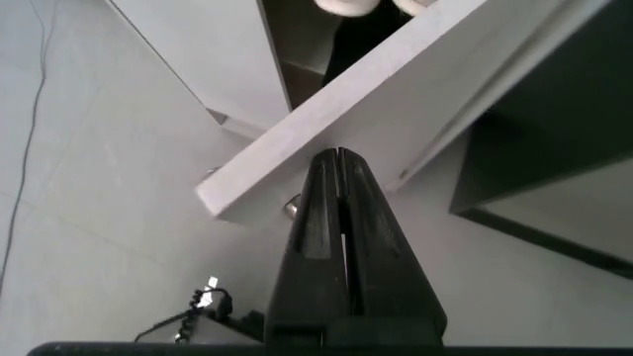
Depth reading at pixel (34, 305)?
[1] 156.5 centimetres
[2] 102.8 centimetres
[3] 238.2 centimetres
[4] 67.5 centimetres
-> 2
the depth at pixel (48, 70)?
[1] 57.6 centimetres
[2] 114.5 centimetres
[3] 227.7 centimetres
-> 2
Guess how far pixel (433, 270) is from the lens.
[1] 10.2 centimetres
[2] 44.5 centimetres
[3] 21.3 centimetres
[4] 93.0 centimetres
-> 4
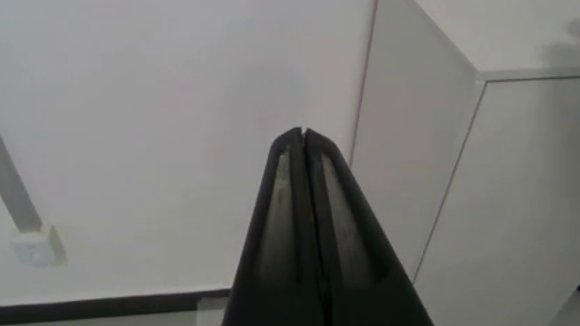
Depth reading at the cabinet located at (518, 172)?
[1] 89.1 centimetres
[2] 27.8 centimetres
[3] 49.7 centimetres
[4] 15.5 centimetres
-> 3
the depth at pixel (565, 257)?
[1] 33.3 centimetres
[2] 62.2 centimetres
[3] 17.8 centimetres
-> 2
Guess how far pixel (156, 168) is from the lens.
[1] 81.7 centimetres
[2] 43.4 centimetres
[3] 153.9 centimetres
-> 1
